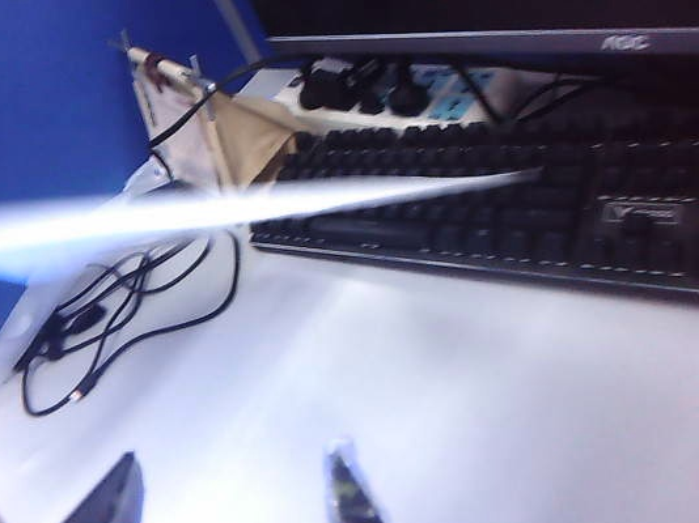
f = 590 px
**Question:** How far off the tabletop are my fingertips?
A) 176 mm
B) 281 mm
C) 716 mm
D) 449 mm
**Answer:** B

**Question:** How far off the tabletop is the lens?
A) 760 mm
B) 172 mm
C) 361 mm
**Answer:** C

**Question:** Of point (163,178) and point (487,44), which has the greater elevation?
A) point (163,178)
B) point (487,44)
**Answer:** B

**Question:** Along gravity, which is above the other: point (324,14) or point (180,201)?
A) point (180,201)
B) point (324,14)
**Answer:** B

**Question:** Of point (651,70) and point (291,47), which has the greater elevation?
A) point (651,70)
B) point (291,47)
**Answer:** B

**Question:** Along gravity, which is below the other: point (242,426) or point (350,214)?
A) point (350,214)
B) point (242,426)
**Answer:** B

